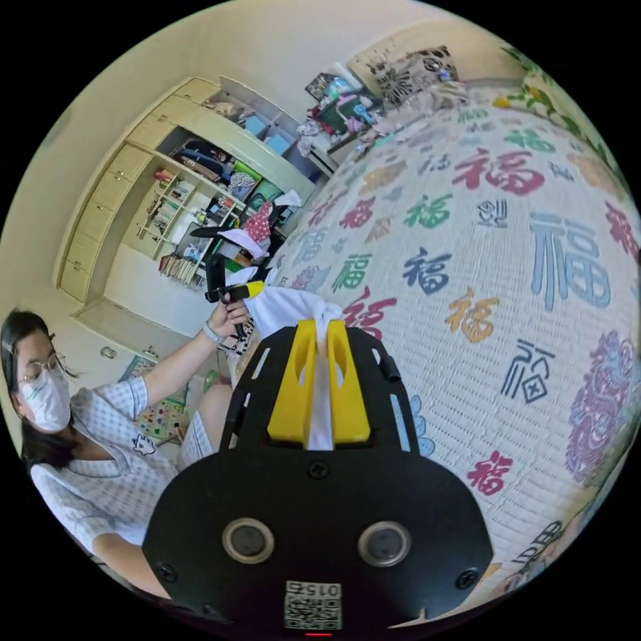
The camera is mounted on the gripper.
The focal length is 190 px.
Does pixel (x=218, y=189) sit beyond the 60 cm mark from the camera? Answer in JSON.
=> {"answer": true}
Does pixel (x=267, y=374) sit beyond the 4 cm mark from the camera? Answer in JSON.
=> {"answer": true}
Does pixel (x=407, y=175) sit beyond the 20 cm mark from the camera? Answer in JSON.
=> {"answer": true}
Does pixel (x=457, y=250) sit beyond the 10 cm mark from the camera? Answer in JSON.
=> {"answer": true}
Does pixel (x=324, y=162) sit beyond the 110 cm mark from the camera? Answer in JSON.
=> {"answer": true}
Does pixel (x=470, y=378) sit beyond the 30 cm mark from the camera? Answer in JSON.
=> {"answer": false}
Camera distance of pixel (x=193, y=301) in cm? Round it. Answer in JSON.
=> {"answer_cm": 226}
